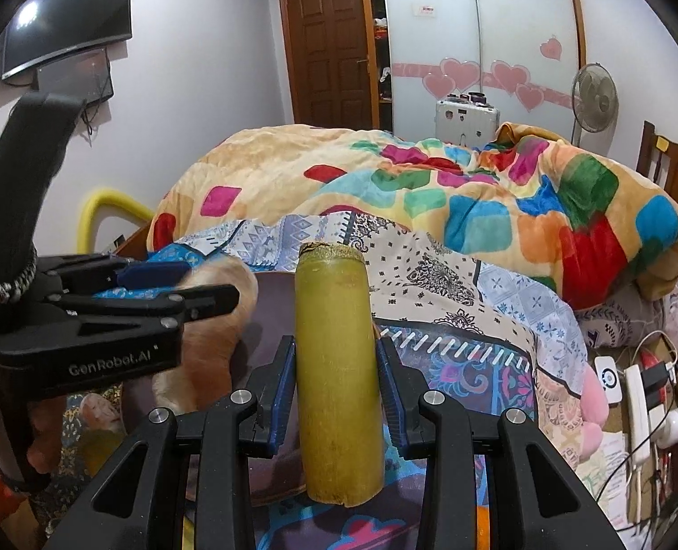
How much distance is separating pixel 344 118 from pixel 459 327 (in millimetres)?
2584

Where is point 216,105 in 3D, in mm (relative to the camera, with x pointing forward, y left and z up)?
(1521, 841, 1179)

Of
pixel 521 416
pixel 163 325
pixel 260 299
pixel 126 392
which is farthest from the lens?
pixel 260 299

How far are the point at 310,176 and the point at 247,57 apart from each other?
205.6 cm

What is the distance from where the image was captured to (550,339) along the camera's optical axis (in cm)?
30.5

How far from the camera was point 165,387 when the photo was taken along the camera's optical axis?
116mm

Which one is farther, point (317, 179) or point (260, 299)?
point (317, 179)

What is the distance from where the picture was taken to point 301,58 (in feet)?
6.565

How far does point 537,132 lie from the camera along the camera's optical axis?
0.624 m

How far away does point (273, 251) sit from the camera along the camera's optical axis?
413 millimetres

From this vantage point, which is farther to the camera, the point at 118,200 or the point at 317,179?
the point at 118,200

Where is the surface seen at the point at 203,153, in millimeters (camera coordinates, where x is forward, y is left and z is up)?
(1530, 883, 799)

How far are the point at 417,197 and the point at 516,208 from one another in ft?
0.627

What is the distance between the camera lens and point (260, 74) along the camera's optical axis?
6.207 feet

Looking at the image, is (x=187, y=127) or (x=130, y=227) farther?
(x=187, y=127)

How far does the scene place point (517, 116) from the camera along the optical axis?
1.331m

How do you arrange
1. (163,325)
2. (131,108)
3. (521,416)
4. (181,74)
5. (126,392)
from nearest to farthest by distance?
1. (521,416)
2. (163,325)
3. (126,392)
4. (131,108)
5. (181,74)

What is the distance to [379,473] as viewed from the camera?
8.9cm

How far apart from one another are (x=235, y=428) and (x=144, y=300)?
0.239 ft

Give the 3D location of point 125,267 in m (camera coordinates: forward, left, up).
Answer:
(0.137, 0.135, 0.005)

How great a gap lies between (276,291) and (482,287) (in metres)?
0.273

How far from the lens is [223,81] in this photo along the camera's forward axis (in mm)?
1500

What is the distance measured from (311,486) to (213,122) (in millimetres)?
2030
